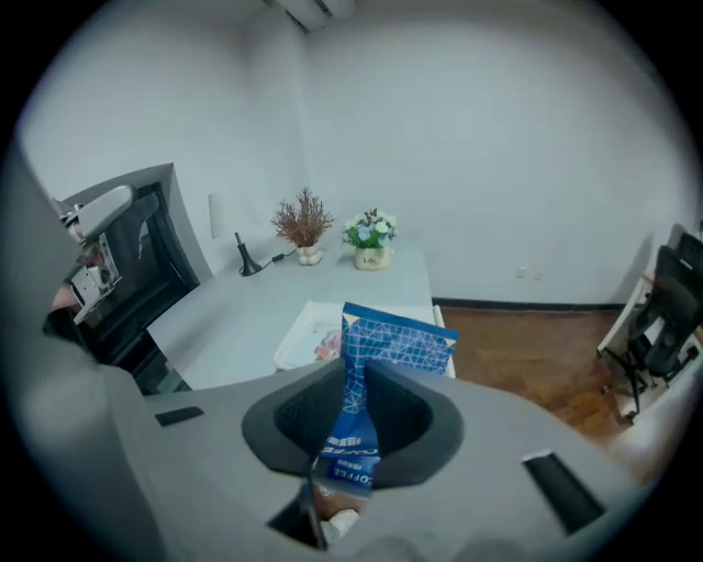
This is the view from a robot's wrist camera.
### Looking at this photo, what's the depth of the small blue packet located at x=385, y=350? Roughly is fine.
Depth: 106 mm.

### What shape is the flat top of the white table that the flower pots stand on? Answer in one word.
Rectangular

### Check which of the spot located at x=310, y=330 and the surface at x=446, y=194 is farther from the camera.
The surface at x=446, y=194.

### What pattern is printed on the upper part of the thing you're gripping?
It has a pattern of thin, pale crisscrossing lines on a blue background.

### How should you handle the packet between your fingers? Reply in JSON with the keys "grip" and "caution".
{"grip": "gentle but secure", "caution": "avoid squeezing hard enough to tear or burst it"}

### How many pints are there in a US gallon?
There are eight US pints in a US gallon.

